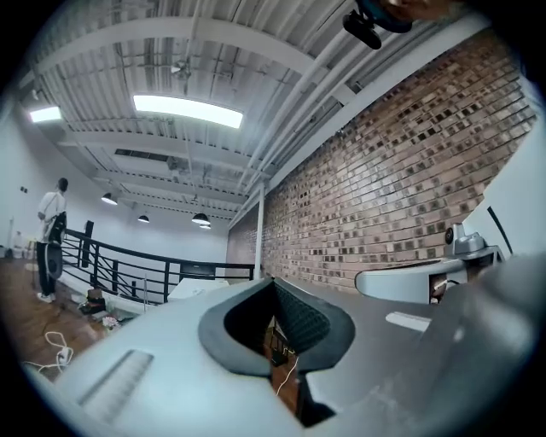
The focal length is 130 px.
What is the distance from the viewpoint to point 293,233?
1.596 meters

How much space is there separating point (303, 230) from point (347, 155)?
0.880 meters

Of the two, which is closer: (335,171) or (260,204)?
(335,171)

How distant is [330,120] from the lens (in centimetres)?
122.2

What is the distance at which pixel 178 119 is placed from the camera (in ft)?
4.812

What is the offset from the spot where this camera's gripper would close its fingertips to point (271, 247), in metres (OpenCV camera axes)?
(-0.030, 0.453, 1.936)

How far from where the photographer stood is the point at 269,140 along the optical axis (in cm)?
202.1

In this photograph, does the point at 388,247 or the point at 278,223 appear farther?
the point at 278,223

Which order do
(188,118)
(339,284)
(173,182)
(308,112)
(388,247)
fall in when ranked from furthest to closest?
(173,182) > (188,118) > (308,112) > (339,284) > (388,247)

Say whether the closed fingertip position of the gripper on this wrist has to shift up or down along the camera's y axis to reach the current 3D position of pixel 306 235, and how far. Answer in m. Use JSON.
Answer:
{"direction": "down", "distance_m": 0.156}

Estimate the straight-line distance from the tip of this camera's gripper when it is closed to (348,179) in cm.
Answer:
113.2

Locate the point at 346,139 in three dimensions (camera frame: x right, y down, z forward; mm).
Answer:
(694, -728, 1012)

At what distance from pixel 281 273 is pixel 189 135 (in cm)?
270.3

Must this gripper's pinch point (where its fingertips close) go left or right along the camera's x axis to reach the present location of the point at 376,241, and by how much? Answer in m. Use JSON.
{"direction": "right", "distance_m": 0.672}

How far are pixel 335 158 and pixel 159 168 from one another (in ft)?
10.377

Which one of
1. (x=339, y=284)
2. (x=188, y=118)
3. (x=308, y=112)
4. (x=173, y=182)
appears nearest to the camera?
(x=339, y=284)

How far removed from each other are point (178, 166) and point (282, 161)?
235.1 cm

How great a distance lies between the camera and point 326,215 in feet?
3.790

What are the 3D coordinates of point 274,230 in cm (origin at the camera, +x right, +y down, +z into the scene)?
(1.9, 23.0, 206.3)

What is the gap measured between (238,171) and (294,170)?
5.533 feet

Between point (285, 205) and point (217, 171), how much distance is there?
1.984 meters

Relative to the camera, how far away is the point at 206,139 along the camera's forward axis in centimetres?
194.0

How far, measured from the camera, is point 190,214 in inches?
222.83

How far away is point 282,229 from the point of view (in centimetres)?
184.0

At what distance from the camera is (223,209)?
5432mm

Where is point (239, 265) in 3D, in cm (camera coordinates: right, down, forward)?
(-58.9, 86.0, 212.9)

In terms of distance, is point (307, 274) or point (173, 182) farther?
point (173, 182)
